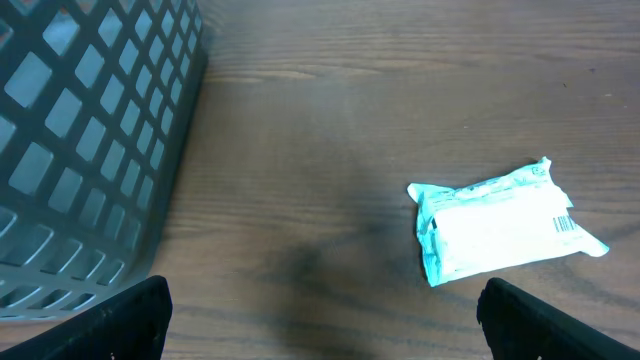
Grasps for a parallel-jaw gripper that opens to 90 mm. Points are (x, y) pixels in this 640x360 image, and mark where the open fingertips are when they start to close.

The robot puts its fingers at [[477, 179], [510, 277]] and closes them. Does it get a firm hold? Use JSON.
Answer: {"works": true}

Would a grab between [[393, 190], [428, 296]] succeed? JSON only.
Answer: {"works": false, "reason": "slips"}

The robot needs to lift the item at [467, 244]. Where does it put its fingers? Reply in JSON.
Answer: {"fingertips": [[477, 176], [522, 280]]}

